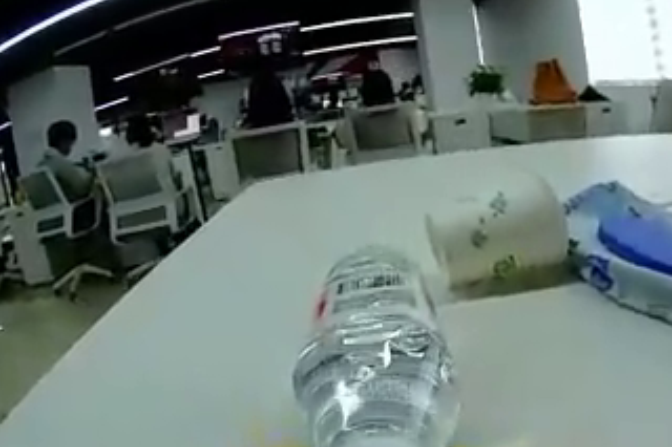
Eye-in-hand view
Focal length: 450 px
To get to the blue tissue pack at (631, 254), must the paper roll move right or left in the picture?
Answer:
right
Is the paper roll over 4 cm across? (Y/N)
Answer:
Y
